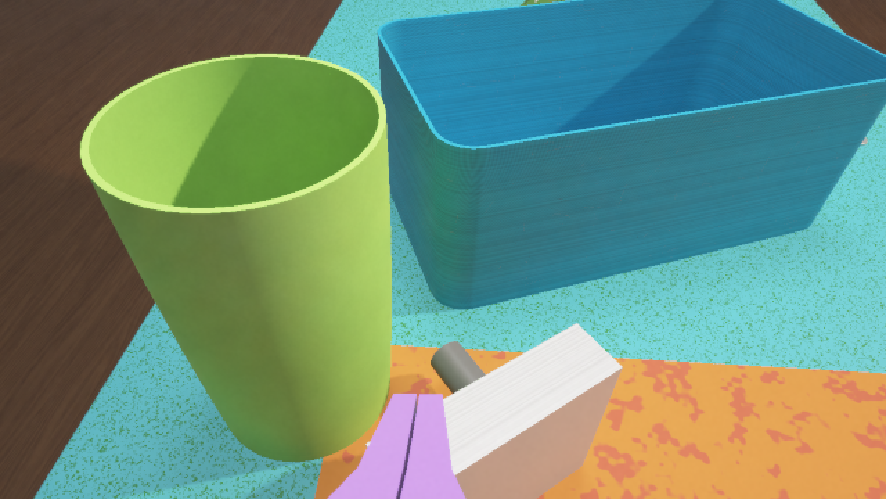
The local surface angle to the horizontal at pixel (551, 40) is 90°.
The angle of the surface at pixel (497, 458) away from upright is 0°.
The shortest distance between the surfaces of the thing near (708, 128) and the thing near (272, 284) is 0.04 m.
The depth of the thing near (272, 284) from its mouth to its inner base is 0.14 m.
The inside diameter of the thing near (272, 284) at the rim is 0.08 m.
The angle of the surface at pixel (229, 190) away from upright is 1°.
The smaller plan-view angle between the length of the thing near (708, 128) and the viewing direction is 71°.
